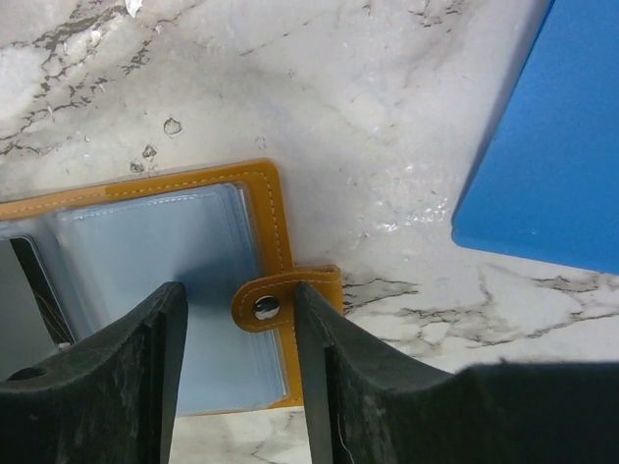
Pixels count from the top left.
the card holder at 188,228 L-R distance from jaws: 1.7 cm to the left.
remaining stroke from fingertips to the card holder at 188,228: 1.5 cm.
